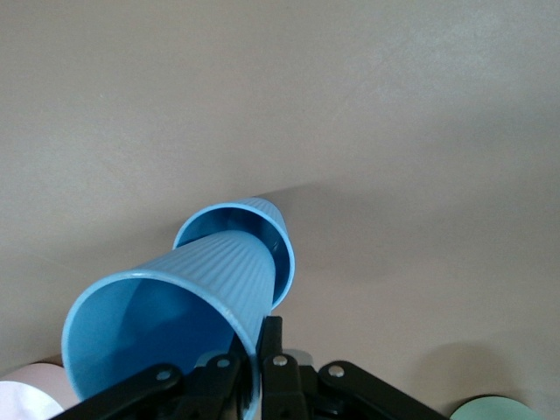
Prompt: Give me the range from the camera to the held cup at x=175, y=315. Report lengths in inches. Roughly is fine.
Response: 8

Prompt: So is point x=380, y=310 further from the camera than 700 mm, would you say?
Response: nope

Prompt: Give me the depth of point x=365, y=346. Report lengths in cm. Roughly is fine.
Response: 35

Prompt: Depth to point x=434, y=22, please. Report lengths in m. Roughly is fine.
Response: 0.28

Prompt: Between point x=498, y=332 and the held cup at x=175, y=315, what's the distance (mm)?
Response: 312

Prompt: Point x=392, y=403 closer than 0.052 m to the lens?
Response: nope

